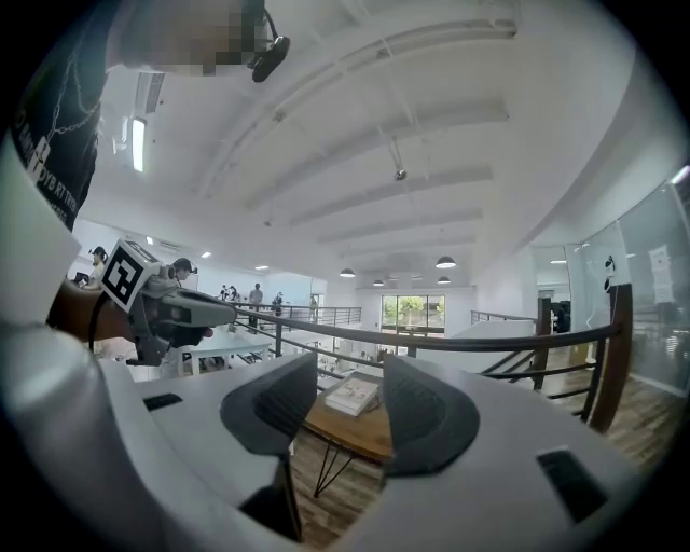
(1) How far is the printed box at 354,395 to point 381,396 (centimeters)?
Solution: 17cm
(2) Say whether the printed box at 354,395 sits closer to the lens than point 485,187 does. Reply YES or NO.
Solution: YES
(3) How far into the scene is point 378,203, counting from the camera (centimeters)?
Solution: 405cm
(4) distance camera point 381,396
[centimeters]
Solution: 76cm
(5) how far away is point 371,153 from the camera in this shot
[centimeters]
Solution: 256cm
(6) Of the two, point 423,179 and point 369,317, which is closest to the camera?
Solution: Point 423,179
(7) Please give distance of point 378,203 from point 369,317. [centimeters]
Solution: 487cm
